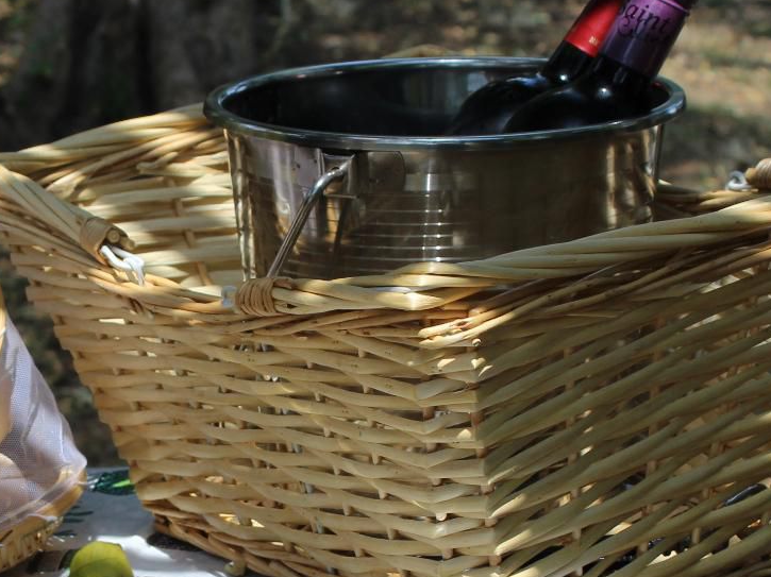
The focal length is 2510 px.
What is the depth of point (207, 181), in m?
1.436
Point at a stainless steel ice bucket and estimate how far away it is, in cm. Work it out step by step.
Position in the image: (418, 175)
Opposite edges: (234, 168), (656, 172)
Size in pixels = √((656 - 234)² + (172 - 168)²) = 422 px
Physical size ≈ 19.4 cm
Distance = focal length × physical size / size in pixels = 2510 × 19.4 / 422 = 115.4 cm
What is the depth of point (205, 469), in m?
1.295
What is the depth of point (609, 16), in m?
1.216
